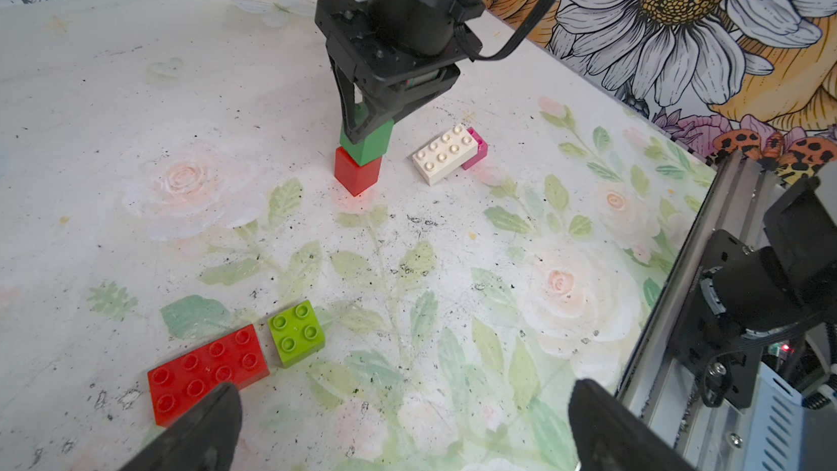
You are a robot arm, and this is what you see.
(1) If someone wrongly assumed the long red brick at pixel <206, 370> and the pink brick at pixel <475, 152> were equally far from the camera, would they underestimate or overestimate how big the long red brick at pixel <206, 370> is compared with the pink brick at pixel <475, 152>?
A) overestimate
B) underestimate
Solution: A
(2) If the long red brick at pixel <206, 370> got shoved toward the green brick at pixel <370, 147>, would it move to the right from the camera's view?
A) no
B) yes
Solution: B
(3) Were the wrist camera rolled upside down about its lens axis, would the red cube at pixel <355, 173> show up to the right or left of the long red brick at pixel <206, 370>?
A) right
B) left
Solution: B
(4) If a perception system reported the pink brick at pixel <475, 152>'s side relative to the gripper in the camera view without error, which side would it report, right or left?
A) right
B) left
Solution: A
